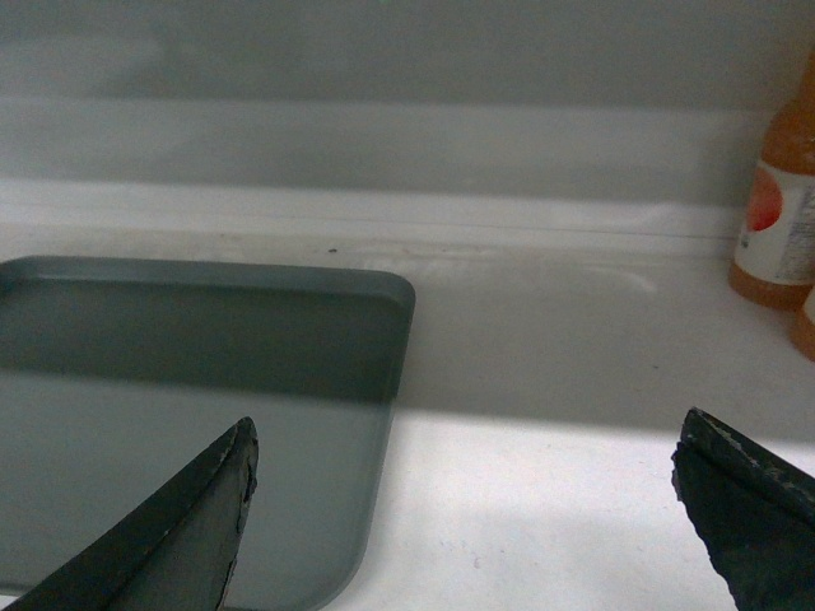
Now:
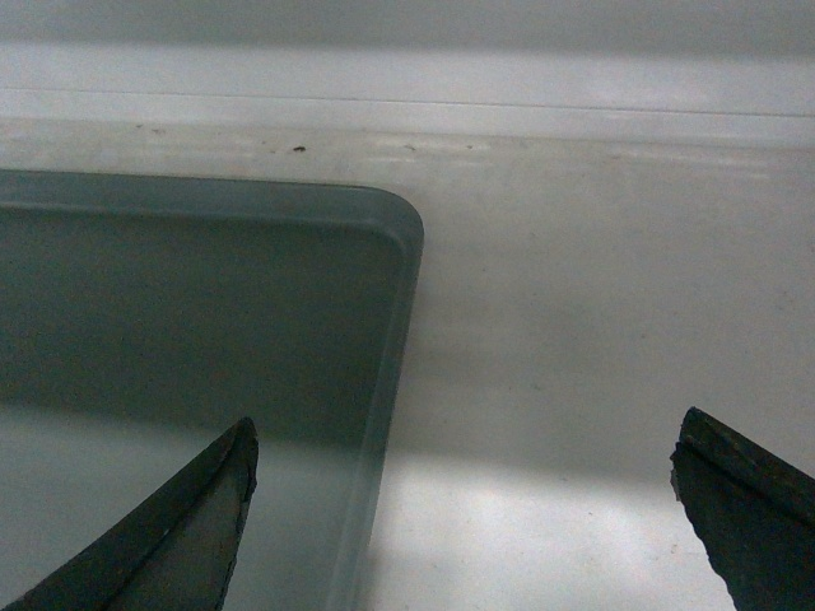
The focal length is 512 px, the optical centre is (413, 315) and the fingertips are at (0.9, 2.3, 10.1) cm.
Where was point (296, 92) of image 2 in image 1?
[332, 215]
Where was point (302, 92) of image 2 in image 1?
[336, 215]
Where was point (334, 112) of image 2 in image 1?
[357, 228]
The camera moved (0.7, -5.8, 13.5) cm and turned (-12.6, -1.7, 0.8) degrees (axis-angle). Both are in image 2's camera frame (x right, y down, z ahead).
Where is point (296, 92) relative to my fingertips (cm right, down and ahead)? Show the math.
Same point in image 1: (332, 215)
Lens distortion: small
With the camera's turn undone = (332, 215) rotated by (12.6, 1.7, -0.8) degrees = (340, 93)
Shift in x = 340 - 296 = 44 px
Pixels from centre = 340 - 413 = -73 px
Depth = (focal length * move right - pixels from centre * move ahead) / shift = (512 * 0.7 - (-73) * 13.5) / 44 = (358.4 - (-985.5)) / 44 = 1343.9 / 44 = 30.5 cm
Right of the camera = (x - centre x) * depth / focal length = (296 - 413) * 30.5 / 512 = -7.0 cm
Down from the camera = (y - centre y) * depth / focal length = (92 - 315) * 30.5 / 512 = -13.3 cm
Offset = (right, down, depth) - fingertips = (-7.0, -13.3, 30.5) - (0.9, 2.3, 10.1) = (-7.9, -15.6, 20.4) cm
Between the fingers? no
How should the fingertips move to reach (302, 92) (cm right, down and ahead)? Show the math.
Same point in image 1: (336, 215)
Lens distortion: small
With the camera's turn undone = (336, 215) rotated by (12.6, 1.7, -0.8) degrees = (344, 93)
Shift in x = 344 - 302 = 42 px
Pixels from centre = 344 - 413 = -69 px
Depth = (focal length * move right - pixels from centre * move ahead) / shift = (512 * 0.7 - (-69) * 13.5) / 42 = (358.4 - (-931.5)) / 42 = 1289.9 / 42 = 30.7 cm
Right of the camera = (x - centre x) * depth / focal length = (302 - 413) * 30.7 / 512 = -6.7 cm
Down from the camera = (y - centre y) * depth / focal length = (92 - 315) * 30.7 / 512 = -13.4 cm
Offset = (right, down, depth) - fingertips = (-6.7, -13.4, 30.7) - (0.9, 2.3, 10.1) = (-7.6, -15.7, 20.6) cm
Between the fingers? no
